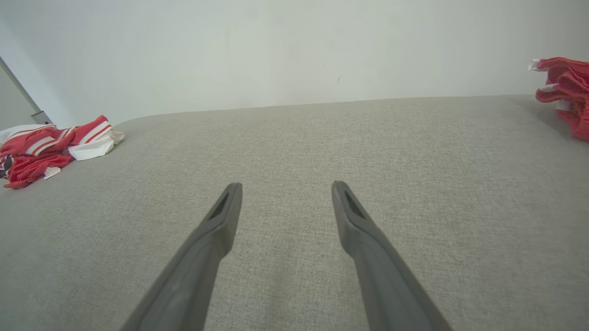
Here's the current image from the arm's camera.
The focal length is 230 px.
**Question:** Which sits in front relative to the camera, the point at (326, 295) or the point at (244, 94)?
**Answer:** point at (326, 295)

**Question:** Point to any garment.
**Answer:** (55, 145)

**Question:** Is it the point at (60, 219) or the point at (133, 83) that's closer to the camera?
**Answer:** point at (60, 219)

